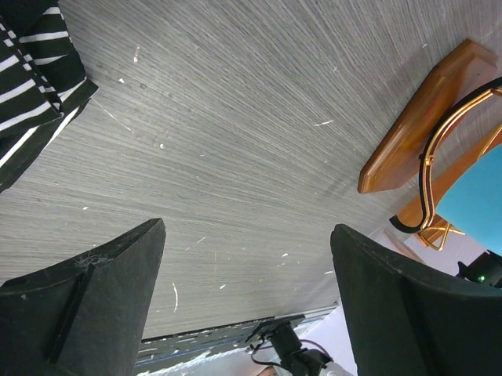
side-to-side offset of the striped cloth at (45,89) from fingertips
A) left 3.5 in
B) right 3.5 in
A) left 3.5 in
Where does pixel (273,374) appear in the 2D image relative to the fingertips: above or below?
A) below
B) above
A) below
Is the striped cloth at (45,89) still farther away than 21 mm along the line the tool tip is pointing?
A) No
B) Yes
B) Yes
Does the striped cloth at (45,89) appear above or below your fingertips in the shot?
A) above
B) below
A) above
